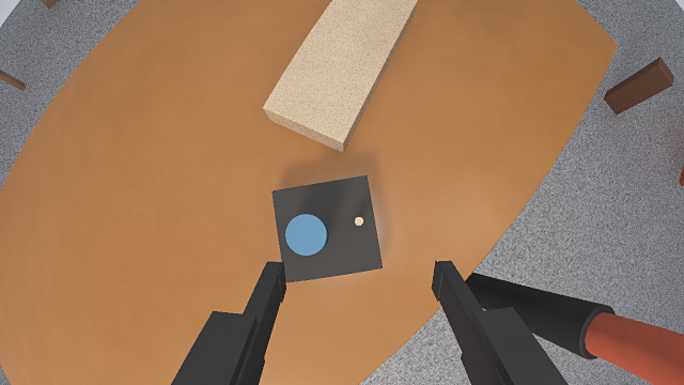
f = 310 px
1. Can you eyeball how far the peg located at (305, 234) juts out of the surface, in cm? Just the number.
4.1
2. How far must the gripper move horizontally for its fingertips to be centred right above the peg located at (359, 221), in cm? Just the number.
4.1
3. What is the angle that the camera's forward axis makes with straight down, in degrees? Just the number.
8
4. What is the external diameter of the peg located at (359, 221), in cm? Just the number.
0.9
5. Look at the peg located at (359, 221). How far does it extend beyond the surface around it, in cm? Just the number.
1.8
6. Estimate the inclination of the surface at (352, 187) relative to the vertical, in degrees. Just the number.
90
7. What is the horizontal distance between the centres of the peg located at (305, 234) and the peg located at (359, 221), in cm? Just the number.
5.6
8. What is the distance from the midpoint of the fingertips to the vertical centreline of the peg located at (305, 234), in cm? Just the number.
5.6
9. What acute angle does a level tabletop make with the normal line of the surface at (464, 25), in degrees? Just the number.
90
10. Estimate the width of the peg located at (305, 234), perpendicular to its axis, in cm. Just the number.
4.2
